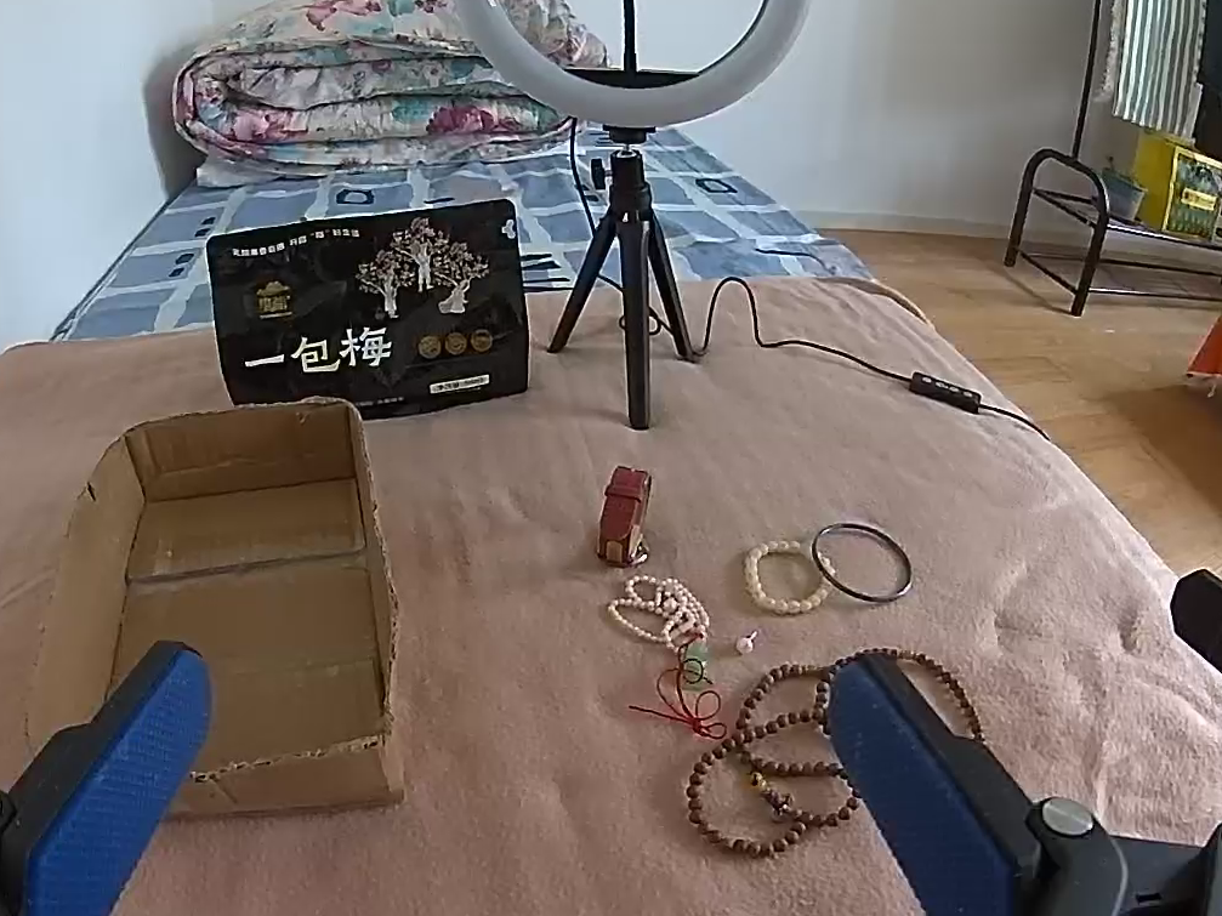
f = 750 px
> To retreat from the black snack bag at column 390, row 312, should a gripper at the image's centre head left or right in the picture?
Right
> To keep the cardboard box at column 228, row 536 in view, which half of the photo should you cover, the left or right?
Right
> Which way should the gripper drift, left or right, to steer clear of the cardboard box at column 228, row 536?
Right
